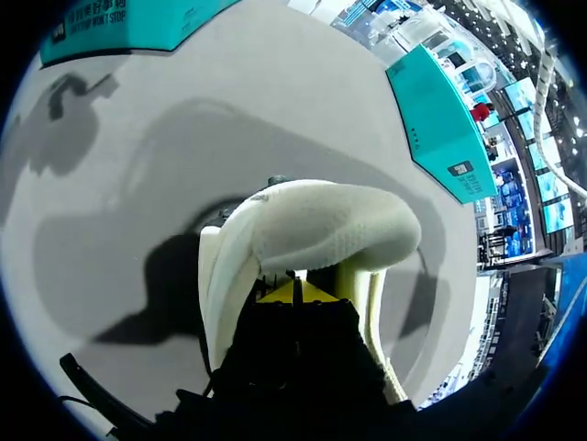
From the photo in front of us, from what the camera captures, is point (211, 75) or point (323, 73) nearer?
point (211, 75)

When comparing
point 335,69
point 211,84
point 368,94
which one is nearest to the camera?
point 211,84

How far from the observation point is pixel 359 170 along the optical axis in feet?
0.74

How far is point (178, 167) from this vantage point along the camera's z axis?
13.2cm

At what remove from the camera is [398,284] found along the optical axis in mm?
225

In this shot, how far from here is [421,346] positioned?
239mm

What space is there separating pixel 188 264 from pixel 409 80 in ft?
1.66

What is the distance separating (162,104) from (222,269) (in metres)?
0.17

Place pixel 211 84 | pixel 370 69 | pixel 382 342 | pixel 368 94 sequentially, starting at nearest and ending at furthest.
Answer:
pixel 211 84, pixel 382 342, pixel 368 94, pixel 370 69

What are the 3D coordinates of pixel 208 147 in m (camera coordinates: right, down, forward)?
(-0.075, -0.055, 0.146)

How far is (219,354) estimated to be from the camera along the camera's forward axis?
2.43 inches

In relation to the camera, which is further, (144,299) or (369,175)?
(369,175)

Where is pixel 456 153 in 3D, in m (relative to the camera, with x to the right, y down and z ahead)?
(0.283, -0.104, 0.250)

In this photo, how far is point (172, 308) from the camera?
11.0 centimetres

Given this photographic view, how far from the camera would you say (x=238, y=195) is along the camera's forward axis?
15.2cm

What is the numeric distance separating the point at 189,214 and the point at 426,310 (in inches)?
14.85

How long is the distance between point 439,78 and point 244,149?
0.39 m

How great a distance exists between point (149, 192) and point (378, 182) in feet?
0.83

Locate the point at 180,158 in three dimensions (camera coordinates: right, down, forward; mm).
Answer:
(-95, -43, 133)

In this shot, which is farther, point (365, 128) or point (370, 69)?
point (370, 69)

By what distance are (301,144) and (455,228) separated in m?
0.46

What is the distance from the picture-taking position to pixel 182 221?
0.13 meters

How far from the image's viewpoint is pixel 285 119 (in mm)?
189
